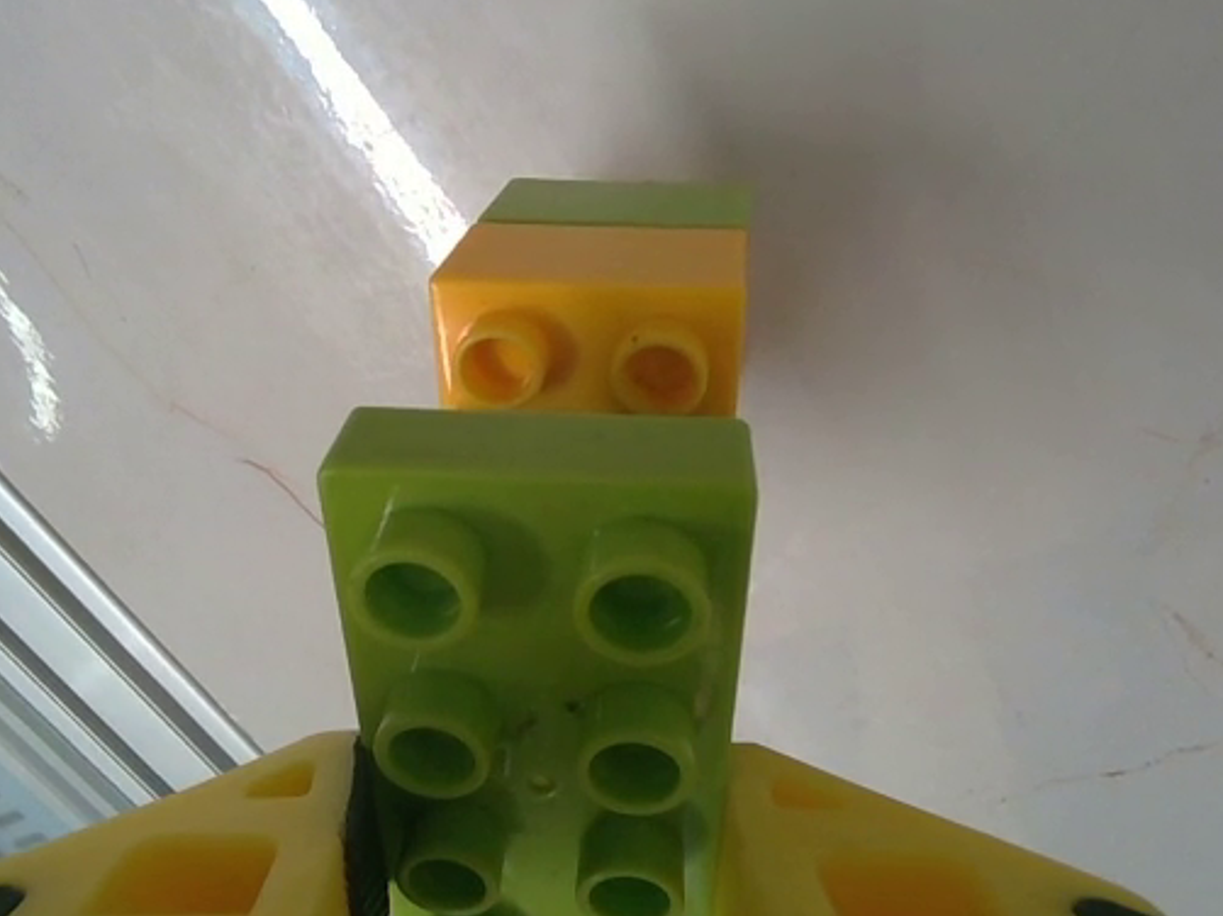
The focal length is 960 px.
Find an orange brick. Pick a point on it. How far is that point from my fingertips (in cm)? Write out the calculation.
Where the fingertips would meet: at (545, 785), depth ≈ 9.4 cm
Orange brick: at (600, 322), depth ≈ 9.4 cm
Forward = object depth - fingertip depth = 9.4 - 9.4 = 0.0 cm
Right of the fingertips ≈ 0.5 cm
Down from the fingertips ≈ -4.5 cm
Distance = √(forward² + right² + down²) = √(0.0² + 0.5² + (-4.5)²) = 4.5 cm
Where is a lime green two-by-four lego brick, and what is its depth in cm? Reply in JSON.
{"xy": [544, 663], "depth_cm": 7.6}
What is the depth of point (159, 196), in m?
0.19
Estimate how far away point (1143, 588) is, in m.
0.18
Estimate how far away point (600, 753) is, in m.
0.08
